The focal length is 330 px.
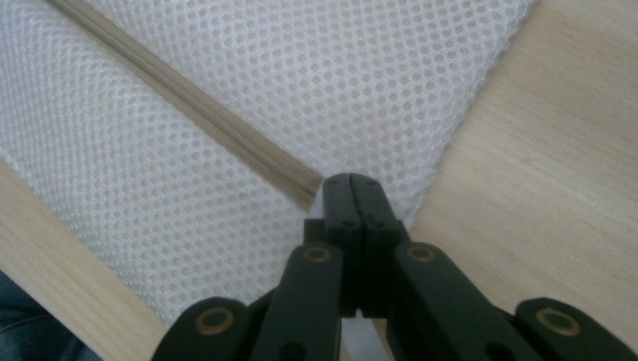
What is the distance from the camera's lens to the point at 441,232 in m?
0.11

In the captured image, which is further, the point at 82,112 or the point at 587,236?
the point at 82,112

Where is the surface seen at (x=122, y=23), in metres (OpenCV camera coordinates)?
(-0.083, -0.066, 0.137)

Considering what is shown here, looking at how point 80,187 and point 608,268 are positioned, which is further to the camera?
point 80,187

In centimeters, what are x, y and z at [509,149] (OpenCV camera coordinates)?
(6.5, -1.0, 11.1)

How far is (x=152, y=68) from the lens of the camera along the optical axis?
0.14 m

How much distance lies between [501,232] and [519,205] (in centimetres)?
1.1

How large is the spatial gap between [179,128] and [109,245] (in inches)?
2.23

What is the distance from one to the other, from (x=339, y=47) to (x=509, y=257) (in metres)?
0.10

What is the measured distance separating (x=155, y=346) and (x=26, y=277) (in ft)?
0.21

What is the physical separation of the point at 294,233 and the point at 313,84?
52mm

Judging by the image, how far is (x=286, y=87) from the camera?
4.78 inches

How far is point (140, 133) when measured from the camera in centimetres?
11.8

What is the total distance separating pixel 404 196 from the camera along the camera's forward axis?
106mm

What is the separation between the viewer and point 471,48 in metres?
0.11

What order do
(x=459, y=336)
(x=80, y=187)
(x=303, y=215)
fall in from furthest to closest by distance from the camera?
(x=80, y=187), (x=303, y=215), (x=459, y=336)

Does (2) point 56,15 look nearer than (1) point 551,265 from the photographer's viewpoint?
No

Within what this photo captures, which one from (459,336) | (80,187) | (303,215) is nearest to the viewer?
(459,336)

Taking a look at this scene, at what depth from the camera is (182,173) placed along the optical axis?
104 millimetres

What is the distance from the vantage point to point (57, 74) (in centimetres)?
13.6

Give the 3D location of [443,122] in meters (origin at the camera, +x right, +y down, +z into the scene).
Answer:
(0.043, -0.020, 0.112)

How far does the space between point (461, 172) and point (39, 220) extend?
17.1 centimetres

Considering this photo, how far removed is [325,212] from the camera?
7.8cm
